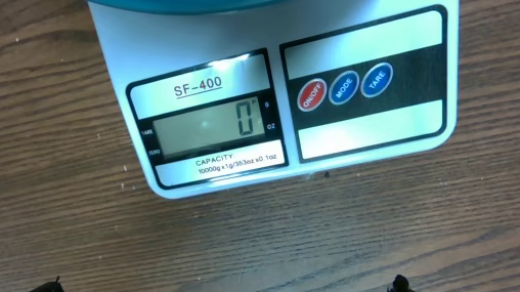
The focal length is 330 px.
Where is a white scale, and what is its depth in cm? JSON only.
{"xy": [282, 102], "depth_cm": 15.4}
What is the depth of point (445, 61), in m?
0.14
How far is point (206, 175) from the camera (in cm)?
17.1
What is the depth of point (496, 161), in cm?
16.7
